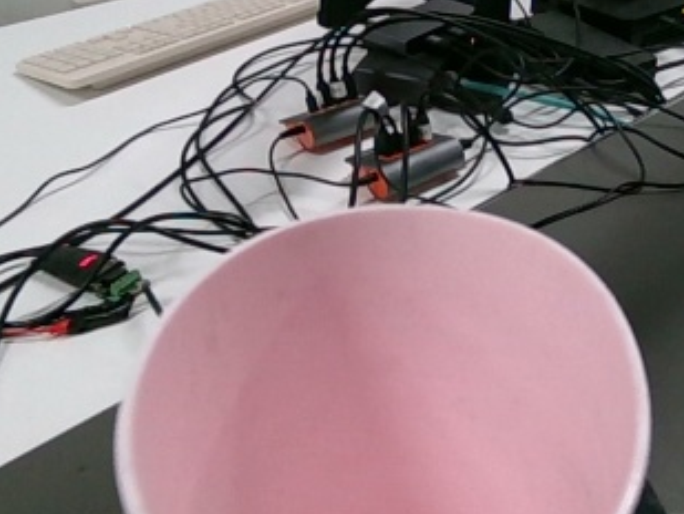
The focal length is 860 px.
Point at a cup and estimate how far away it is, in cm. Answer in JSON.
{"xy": [384, 424], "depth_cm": 15.8}
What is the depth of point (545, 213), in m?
0.754
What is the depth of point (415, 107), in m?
0.882
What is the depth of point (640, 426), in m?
0.112
